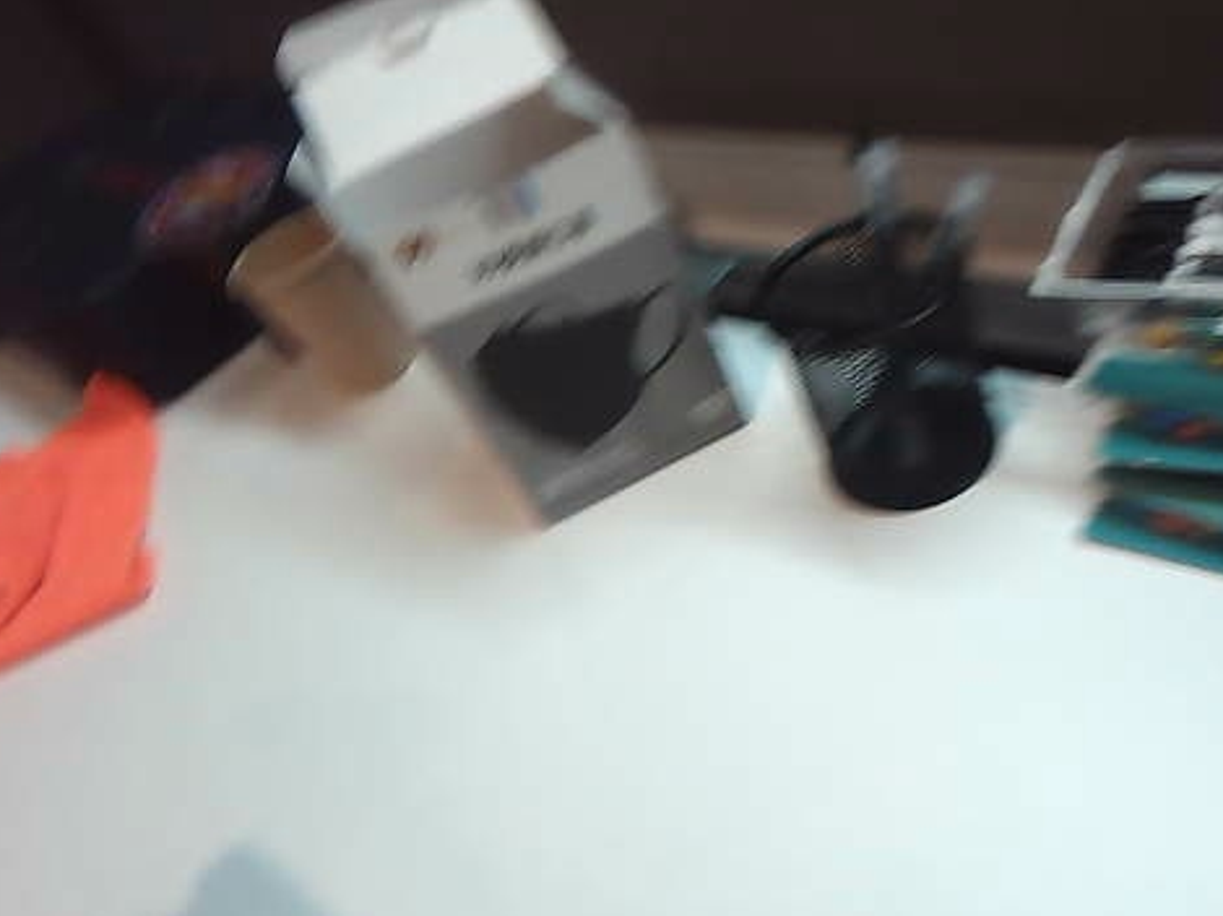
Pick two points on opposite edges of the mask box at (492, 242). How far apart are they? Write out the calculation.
Physical span ≈ 12.2 cm
Edges: (402, 308), (636, 139)
Apparent span = √((636 − 402)² + (308 − 139)²) = 289 px
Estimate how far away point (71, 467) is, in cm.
78.1
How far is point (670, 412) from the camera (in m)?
0.580
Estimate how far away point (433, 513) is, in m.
0.637
